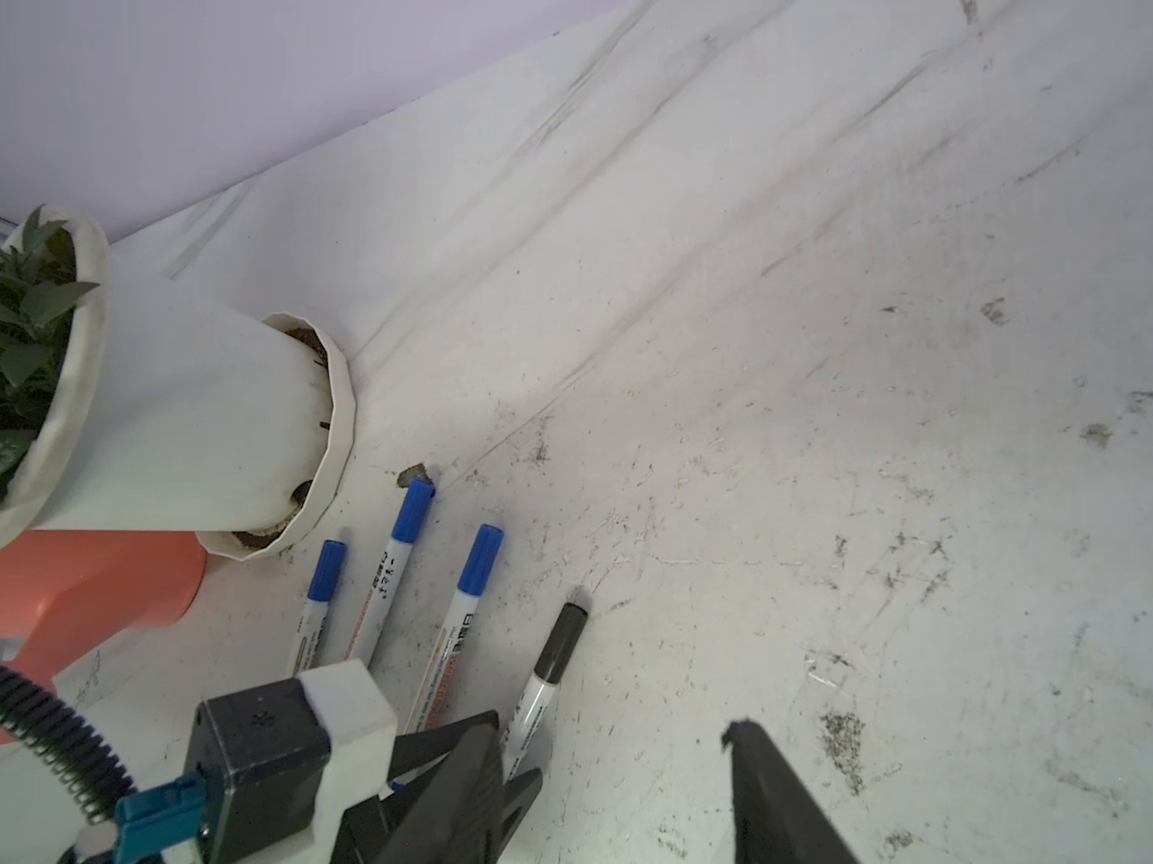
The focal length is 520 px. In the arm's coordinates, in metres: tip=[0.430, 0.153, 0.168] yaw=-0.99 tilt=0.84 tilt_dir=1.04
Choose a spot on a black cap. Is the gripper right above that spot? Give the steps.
Black cap: pixel (562, 639)
Spot straight below the gripper: (761, 674)
Error right in the image ~ -0.089 m
Error up in the image ~ 0.010 m
Image right, in the arm's axes = (cos(yaw), sin(yaw)) = (cos(-0.99), sin(-0.99)) = (0.549, -0.836)
Image up, in the arm's axes = (-sin(yaw), cos(yaw)) = (0.836, 0.549)
Move = error right * image right + error up * image up = -0.089 * (0.549, -0.836) + 0.010 * (0.836, 0.549) = (-0.041, 0.080) m
Target = tip + move = (0.430, 0.153) + (-0.041, 0.080) = (0.389, 0.233) m
Length of the move = sqrt((-0.041)**2 + 0.080**2) = 0.090 m
Lined up (within 0.02 m)? 0.090 >= 0.02, so no
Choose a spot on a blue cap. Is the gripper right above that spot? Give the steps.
Blue cap: pixel (489, 536)
Spot straight below the gripper: (761, 674)
Error right in the image ~ -0.133 m
Error up in the image ~ 0.058 m
Image right, in the arm's axes = (cos(yaw), sin(yaw)) = (cos(-0.99), sin(-0.99)) = (0.549, -0.836)
Image up, in the arm's axes = (-sin(yaw), cos(yaw)) = (0.836, 0.549)
Move = error right * image right + error up * image up = -0.133 * (0.549, -0.836) + 0.058 * (0.836, 0.549) = (-0.025, 0.143) m
Target = tip + move = (0.430, 0.153) + (-0.025, 0.143) = (0.405, 0.296) m
Length of the move = sqrt((-0.025)**2 + 0.143**2) = 0.145 m
Lined up (within 0.02 m)? 0.145 >= 0.02, so no
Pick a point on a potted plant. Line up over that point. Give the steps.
Potted plant: pixel (80, 397)
Spot straight below the gripper: (761, 674)
Error right in the image ~ -0.252 m
Error up in the image ~ 0.103 m
Image right, in the arm's axes = (cos(yaw), sin(yaw)) = (cos(-0.99), sin(-0.99)) = (0.549, -0.836)
Image up, in the arm's axes = (-sin(yaw), cos(yaw)) = (0.836, 0.549)
Move = error right * image right + error up * image up = -0.252 * (0.549, -0.836) + 0.103 * (0.836, 0.549) = (-0.052, 0.267) m
Target = tip + move = (0.430, 0.153) + (-0.052, 0.267) = (0.378, 0.420) m
Length of the move = sqrt((-0.052)**2 + 0.267**2) = 0.272 m
Lined up already (within 0.02 m)? 0.272 >= 0.02, so no
